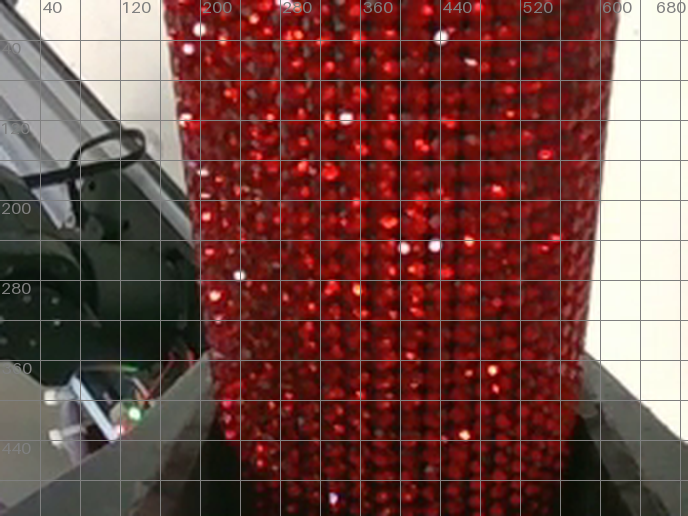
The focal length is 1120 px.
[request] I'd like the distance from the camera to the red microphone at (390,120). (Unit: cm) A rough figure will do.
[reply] 9cm
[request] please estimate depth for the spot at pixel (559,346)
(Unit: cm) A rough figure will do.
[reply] 10cm
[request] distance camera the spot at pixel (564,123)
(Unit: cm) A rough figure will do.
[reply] 9cm
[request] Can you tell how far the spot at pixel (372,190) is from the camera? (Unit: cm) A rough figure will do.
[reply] 9cm
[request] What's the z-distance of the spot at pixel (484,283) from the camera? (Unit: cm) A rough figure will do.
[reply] 9cm
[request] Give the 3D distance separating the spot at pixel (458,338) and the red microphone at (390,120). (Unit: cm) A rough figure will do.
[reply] 2cm
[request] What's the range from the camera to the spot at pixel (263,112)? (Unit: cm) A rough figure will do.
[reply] 9cm
